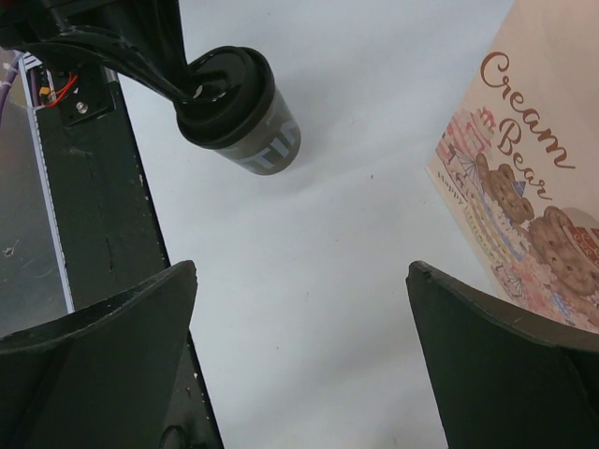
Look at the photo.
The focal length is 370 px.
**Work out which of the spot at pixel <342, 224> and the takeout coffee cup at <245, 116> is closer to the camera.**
the takeout coffee cup at <245, 116>

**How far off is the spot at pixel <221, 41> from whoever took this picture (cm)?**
That's 47 cm.

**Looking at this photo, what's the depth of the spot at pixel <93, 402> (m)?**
Looks like 0.08 m.

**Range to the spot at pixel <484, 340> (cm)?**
About 9 cm.

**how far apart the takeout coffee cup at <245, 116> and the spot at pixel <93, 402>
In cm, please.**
It's about 23 cm.

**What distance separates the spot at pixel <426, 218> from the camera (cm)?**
38 cm, roughly.

